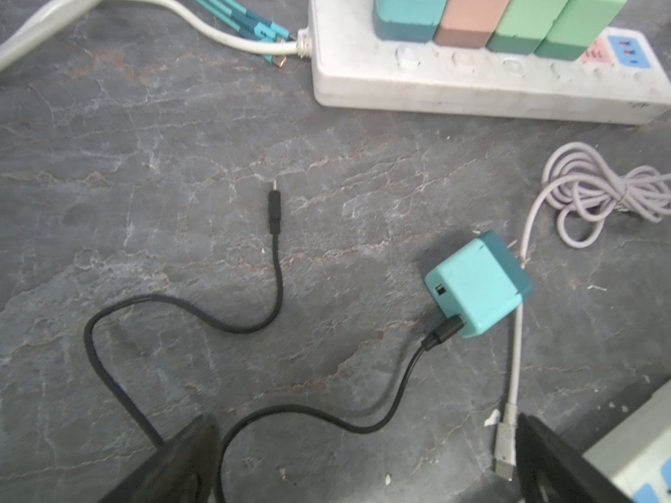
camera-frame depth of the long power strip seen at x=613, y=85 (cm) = 25.4
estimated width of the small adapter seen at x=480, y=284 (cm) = 4.9
